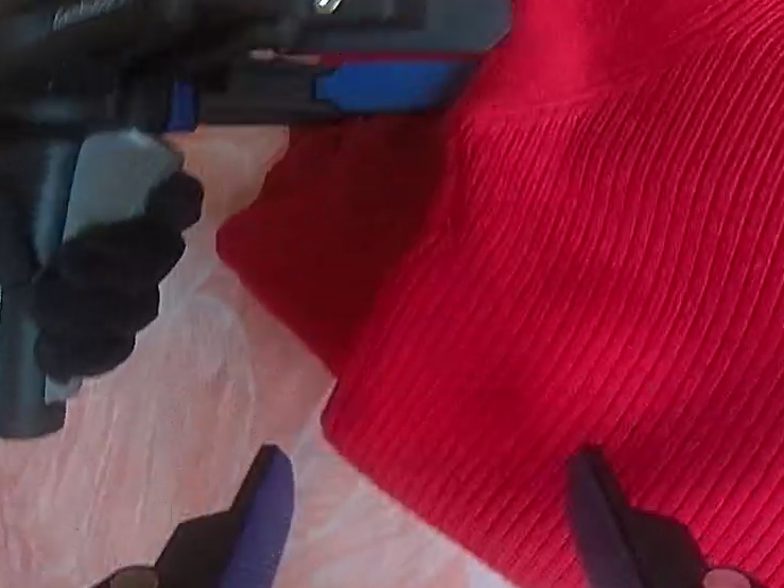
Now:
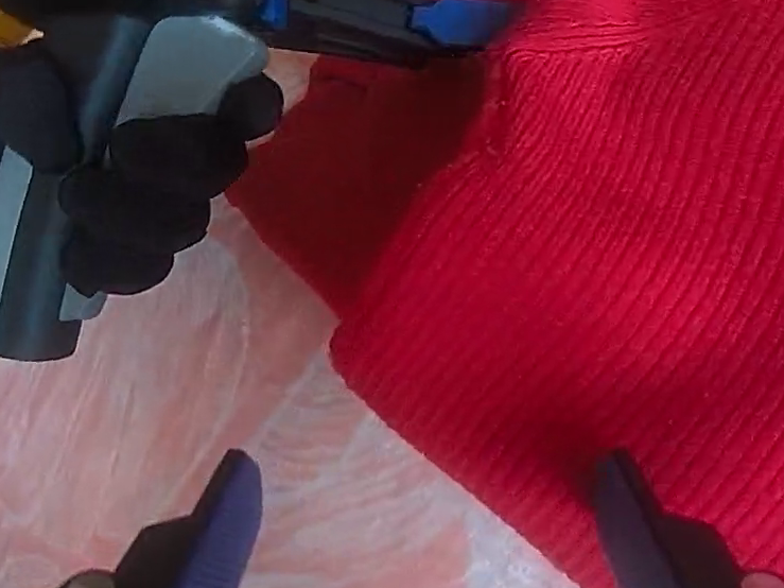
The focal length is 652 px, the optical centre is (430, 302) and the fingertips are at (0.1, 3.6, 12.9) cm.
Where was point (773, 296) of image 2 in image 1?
[726, 353]
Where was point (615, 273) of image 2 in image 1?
[575, 341]
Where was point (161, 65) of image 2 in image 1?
[92, 180]
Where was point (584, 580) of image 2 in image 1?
out of view
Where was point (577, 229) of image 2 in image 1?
[537, 302]
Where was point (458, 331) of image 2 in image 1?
[433, 408]
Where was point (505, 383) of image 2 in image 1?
[479, 453]
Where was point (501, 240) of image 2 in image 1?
[464, 325]
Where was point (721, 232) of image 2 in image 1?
[675, 294]
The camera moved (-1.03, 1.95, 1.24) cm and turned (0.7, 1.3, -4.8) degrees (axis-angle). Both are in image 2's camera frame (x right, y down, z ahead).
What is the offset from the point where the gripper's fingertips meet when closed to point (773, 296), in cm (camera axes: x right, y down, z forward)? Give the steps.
In image 1: (726, 353)
Lens distortion: too large to triangulate
Depth ≈ 12.2 cm
Right of the camera ≈ 7.1 cm
Down from the camera ≈ -0.1 cm
From the fingertips = (right, down, depth) - fingertips = (7.1, -0.1, 12.2) - (0.1, 3.6, 12.9) = (7.0, -3.7, -0.7) cm
Between the fingers? no
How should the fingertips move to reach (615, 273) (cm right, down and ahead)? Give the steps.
In image 1: (575, 341)
Lens distortion: small
Corrected for the turn = (575, 341) rotated by (-0.7, -1.3, 4.8) degrees = (556, 360)
Disparity in y = 360 - 273 = 87 px
Pixels from centre = 360 - 302 = 58 px
Depth = (focal length × move down - pixels from centre × move ahead) / disparity = (652 × 1.95 - 58 × 1.24) / 87 = (1271.4 - 71.92) / 87 = 1199.48 / 87 = 13.8 cm
Right of the camera = (x - centre x) × depth / focal length = (615 - 430) × 13.8 / 652 = 3.9 cm
Down from the camera = (y - centre y) × depth / focal length = (273 - 302) × 13.8 / 652 = -0.6 cm
From the fingertips = (right, down, depth) - fingertips = (3.9, -0.6, 13.8) - (0.1, 3.6, 12.9) = (3.8, -4.2, 0.9) cm
Between the fingers? no
